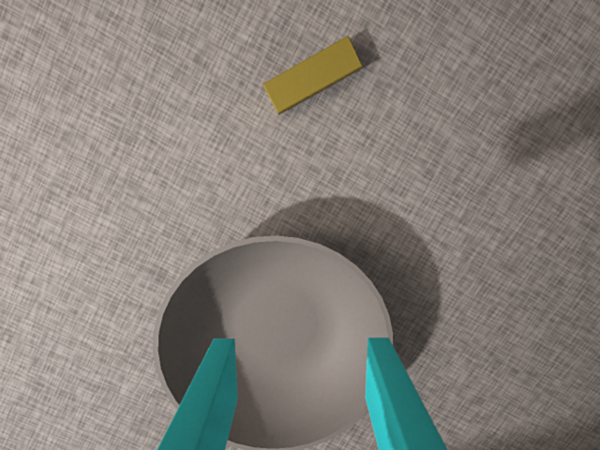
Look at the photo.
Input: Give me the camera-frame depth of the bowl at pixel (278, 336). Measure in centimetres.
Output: The bowl at pixel (278, 336) sits about 25.3 centimetres away.
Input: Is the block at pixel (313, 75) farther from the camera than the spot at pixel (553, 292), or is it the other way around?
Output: The spot at pixel (553, 292) is more distant.
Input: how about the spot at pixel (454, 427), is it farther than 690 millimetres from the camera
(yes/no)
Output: No.
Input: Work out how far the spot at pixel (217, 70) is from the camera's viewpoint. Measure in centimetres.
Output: The spot at pixel (217, 70) sits about 21.9 centimetres away.
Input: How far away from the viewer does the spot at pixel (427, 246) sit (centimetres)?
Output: The depth is 24.7 centimetres.
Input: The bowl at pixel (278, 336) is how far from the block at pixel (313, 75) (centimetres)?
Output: ~16.9 centimetres
